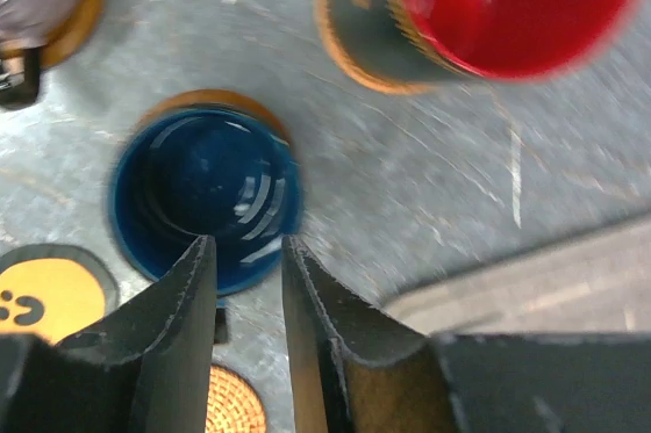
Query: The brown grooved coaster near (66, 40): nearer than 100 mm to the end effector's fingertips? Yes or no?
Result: No
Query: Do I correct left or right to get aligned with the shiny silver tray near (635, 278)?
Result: right
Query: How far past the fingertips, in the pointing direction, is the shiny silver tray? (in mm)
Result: 94
